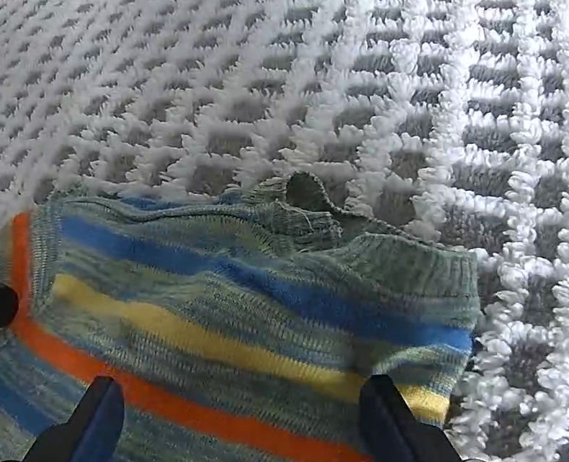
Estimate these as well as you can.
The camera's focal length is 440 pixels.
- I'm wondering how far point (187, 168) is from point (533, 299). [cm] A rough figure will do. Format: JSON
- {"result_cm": 14}
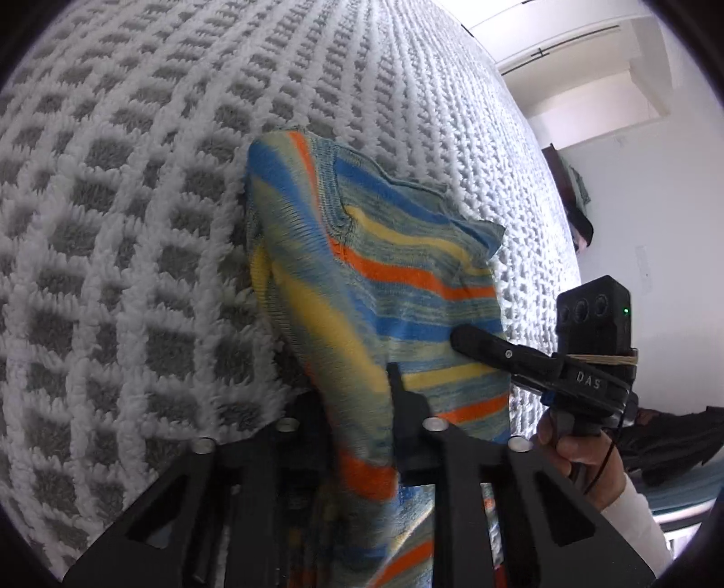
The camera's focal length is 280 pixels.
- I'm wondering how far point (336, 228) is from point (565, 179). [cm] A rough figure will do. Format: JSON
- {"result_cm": 201}
